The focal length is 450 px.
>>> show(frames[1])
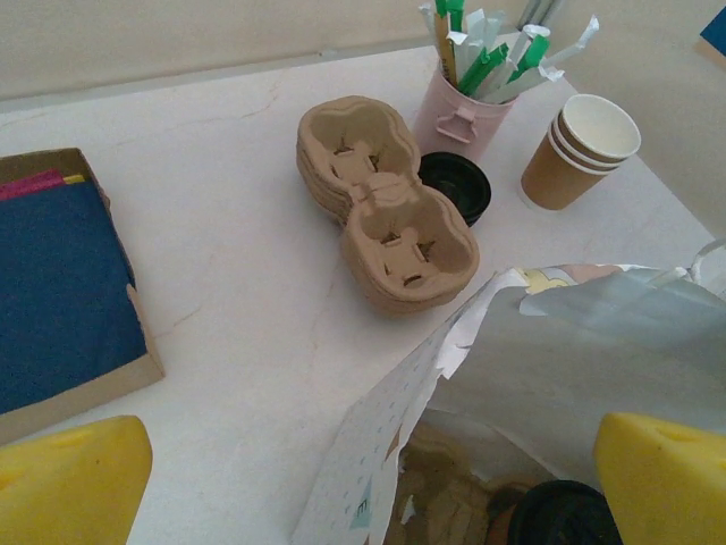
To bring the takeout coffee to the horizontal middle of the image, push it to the left.
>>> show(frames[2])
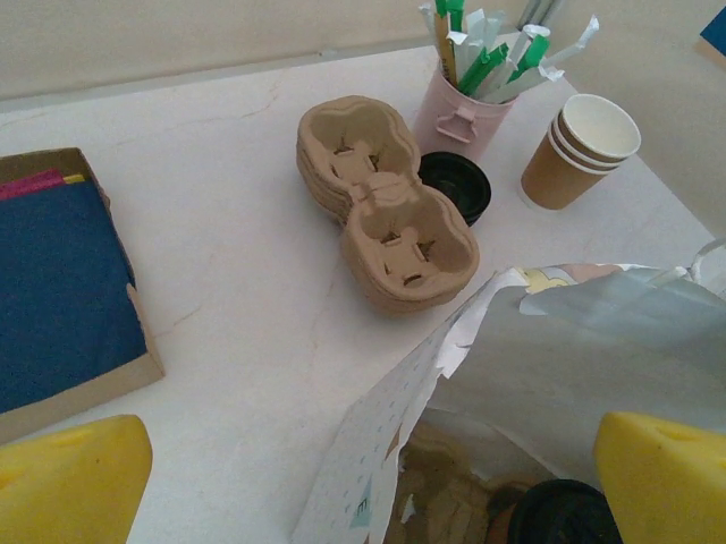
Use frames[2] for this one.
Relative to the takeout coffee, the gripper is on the left.
